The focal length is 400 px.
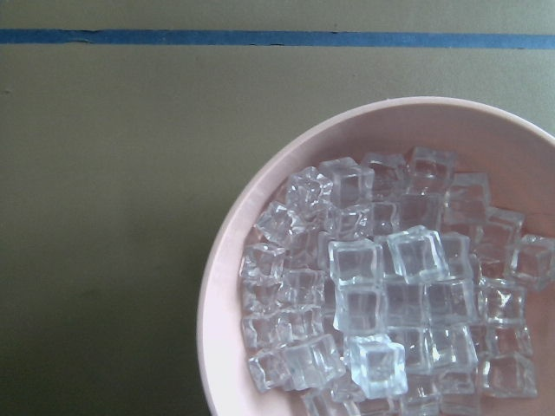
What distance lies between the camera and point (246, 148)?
10.79 inches

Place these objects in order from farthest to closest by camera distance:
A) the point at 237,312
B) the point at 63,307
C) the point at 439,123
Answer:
the point at 63,307 > the point at 237,312 > the point at 439,123

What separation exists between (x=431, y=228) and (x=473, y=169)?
0.04m

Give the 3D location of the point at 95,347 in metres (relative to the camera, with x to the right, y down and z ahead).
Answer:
(-0.122, 0.094, 0.268)

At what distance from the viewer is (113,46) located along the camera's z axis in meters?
0.27

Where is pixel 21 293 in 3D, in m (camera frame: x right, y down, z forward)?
(-0.172, 0.058, 0.267)

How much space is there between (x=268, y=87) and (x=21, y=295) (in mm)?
217

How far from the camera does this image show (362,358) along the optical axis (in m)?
0.21

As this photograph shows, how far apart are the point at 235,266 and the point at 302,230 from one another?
4.2cm

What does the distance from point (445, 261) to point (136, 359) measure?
0.675ft

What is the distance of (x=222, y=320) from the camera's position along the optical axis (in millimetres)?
201

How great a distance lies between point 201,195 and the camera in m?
0.27

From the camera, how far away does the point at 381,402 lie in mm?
226

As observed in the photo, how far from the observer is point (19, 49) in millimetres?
269

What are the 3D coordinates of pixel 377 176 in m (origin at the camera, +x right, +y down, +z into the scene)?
(0.056, -0.017, 0.228)

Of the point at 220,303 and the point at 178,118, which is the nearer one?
the point at 220,303

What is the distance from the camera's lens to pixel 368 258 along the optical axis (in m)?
0.21

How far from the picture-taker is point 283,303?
0.732ft

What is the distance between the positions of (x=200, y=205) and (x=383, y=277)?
12.9 cm

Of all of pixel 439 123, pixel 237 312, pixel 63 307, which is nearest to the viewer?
pixel 439 123

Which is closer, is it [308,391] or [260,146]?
[308,391]

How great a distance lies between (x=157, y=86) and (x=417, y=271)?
0.20m

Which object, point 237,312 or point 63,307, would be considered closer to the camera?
point 237,312
